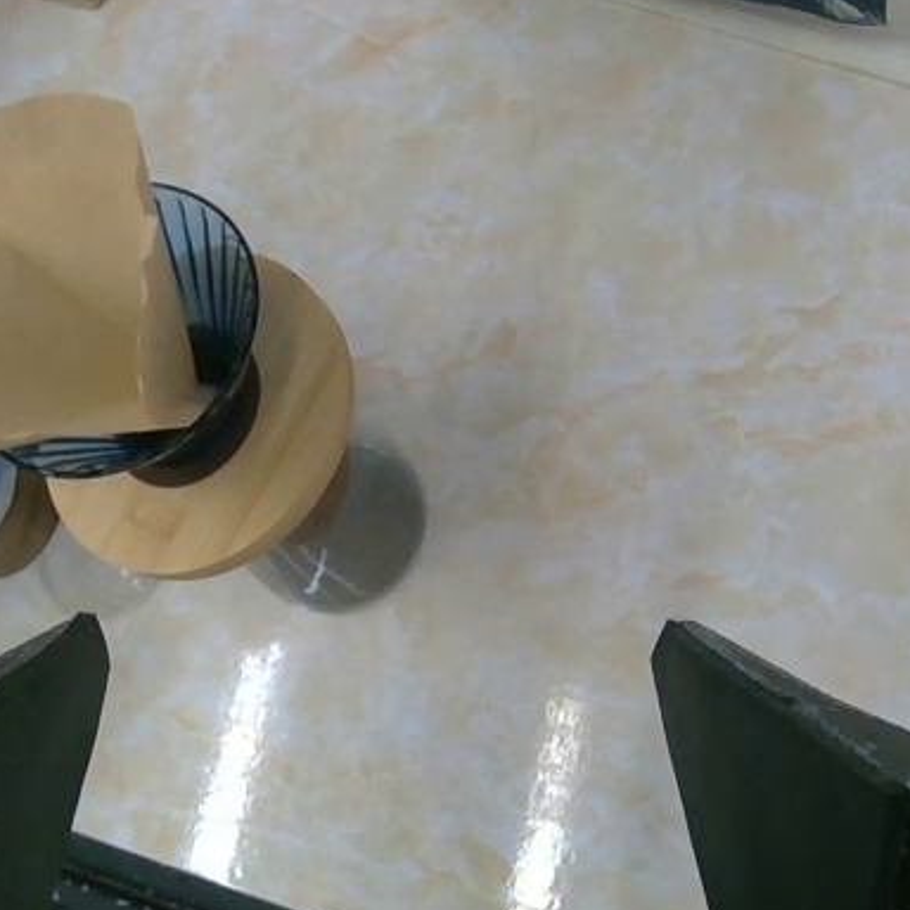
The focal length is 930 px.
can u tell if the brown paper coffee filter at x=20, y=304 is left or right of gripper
left
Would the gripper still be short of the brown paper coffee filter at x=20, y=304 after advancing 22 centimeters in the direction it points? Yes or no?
No.
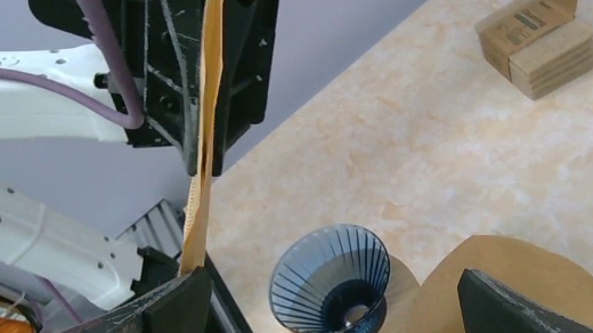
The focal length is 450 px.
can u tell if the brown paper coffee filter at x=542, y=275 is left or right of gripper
right
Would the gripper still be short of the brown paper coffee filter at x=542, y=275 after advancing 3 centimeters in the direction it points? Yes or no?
Yes.
